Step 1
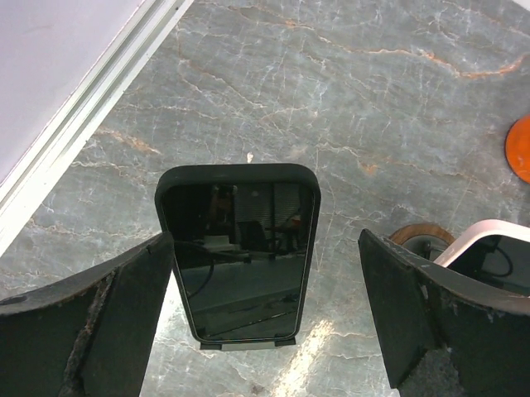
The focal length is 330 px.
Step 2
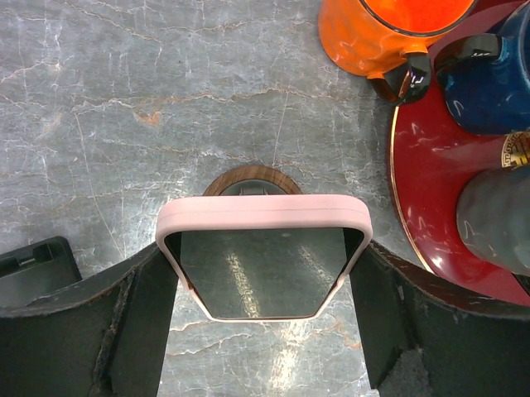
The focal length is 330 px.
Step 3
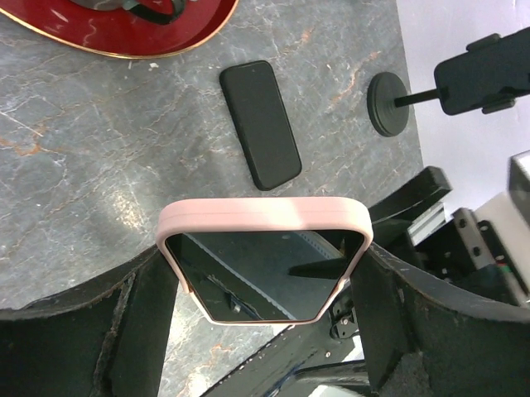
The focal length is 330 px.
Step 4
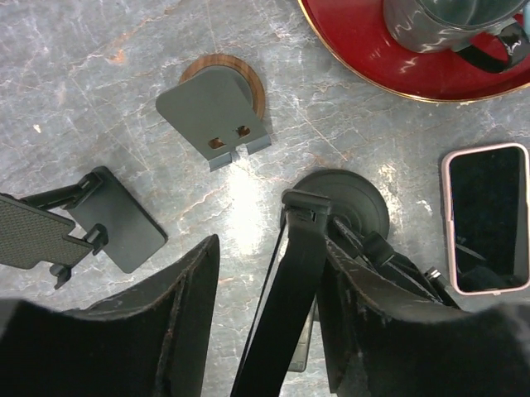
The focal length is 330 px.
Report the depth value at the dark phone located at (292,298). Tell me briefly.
Approximately 9.6 centimetres.
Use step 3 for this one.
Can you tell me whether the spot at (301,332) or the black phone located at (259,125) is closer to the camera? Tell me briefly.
Should be the black phone located at (259,125).
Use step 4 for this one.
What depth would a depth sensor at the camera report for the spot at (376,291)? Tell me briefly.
8.2 centimetres.
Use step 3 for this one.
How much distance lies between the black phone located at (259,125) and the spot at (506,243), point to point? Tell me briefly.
Best guess: 27.9 centimetres.
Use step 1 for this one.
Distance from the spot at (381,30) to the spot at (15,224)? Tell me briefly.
43.9 centimetres or so.
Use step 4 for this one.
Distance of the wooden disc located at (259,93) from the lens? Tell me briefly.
Looks like 32.1 centimetres.
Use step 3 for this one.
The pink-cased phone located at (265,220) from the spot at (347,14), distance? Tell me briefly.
Estimated: 51.6 centimetres.
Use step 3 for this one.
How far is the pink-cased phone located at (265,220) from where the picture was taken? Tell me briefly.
10.7 centimetres, roughly.
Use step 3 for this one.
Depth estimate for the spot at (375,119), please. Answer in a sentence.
The camera is 54.3 centimetres from the spot at (375,119).
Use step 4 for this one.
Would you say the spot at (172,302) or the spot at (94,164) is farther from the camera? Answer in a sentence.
I think the spot at (94,164).
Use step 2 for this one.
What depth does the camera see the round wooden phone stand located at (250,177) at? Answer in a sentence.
The camera is 26.1 centimetres from the round wooden phone stand located at (250,177).
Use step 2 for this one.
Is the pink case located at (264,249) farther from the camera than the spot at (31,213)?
no
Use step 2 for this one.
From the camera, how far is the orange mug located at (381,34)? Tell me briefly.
Roughly 19.9 centimetres.
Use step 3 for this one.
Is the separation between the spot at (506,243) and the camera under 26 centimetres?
yes
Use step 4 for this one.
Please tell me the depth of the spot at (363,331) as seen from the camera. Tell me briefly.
Roughly 6.7 centimetres.
